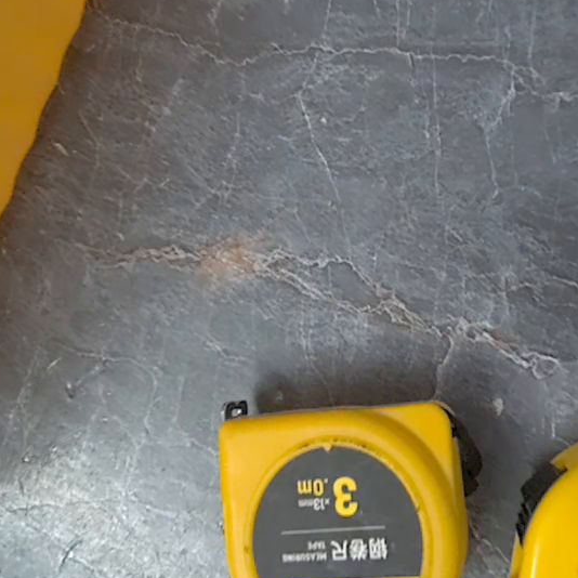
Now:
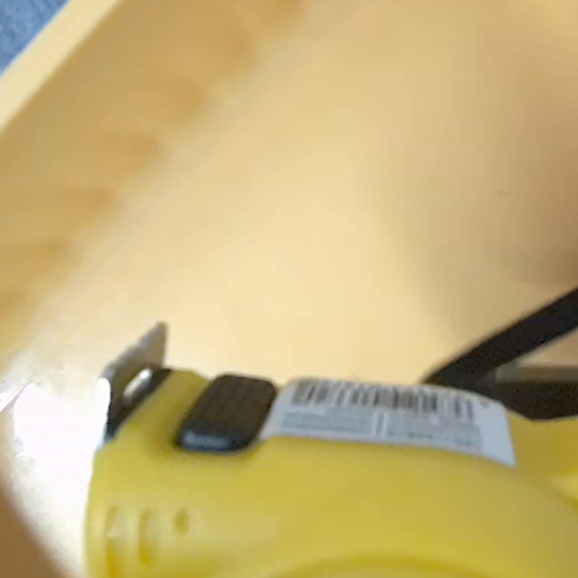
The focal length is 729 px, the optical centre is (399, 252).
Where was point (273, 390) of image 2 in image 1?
moved
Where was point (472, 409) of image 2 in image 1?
moved
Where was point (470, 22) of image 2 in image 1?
out of view
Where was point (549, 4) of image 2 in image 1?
out of view
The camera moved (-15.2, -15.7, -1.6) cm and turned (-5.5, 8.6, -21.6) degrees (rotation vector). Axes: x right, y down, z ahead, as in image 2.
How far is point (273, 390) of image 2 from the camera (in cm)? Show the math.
In image 1: it moved, so can't triangulate
Depth by eye ≈ 7.8 cm
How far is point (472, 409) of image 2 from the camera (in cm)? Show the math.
In image 1: it moved, so can't triangulate
Depth by eye ≈ 7.6 cm
